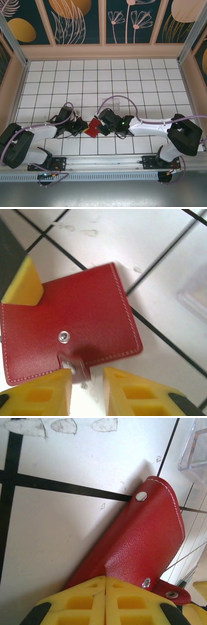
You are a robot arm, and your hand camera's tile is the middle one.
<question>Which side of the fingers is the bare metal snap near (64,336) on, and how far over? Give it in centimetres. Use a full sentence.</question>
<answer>The left/right displacement of the bare metal snap near (64,336) relative to the tool tip is 1.7 centimetres to the left.</answer>
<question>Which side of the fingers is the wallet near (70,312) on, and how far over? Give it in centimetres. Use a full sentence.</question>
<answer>The left/right displacement of the wallet near (70,312) relative to the tool tip is 1.2 centimetres to the left.</answer>
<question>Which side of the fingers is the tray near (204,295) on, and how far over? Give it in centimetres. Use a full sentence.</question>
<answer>The left/right displacement of the tray near (204,295) relative to the tool tip is 9.6 centimetres to the right.</answer>
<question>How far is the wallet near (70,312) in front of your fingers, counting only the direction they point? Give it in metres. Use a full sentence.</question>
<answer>The wallet near (70,312) lies ahead of the gripper tips, along the gripper axis, by 0.051 metres.</answer>
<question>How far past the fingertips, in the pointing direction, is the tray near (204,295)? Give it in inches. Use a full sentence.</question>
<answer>Along where the gripper points, the separation between its tips and the tray near (204,295) is 2.4 inches.</answer>
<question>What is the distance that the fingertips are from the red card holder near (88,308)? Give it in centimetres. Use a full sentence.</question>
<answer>The straight-line distance between the gripper tips and the red card holder near (88,308) is 5.5 centimetres.</answer>
